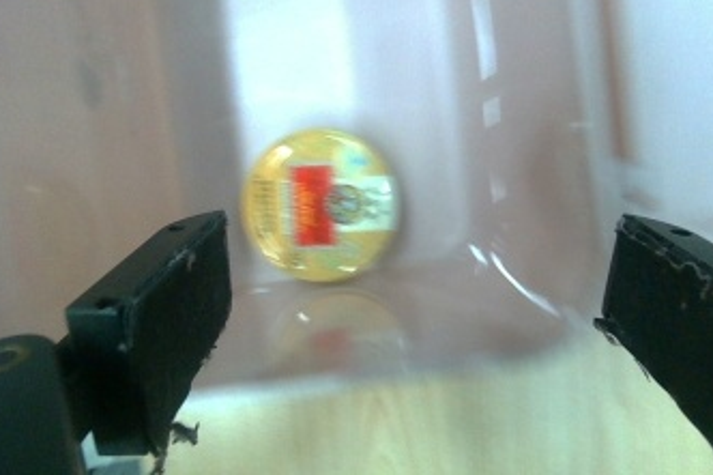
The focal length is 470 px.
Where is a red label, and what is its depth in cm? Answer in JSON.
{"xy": [321, 207], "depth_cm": 22.1}
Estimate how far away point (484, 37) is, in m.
0.234
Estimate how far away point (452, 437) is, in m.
0.246
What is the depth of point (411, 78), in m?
0.234
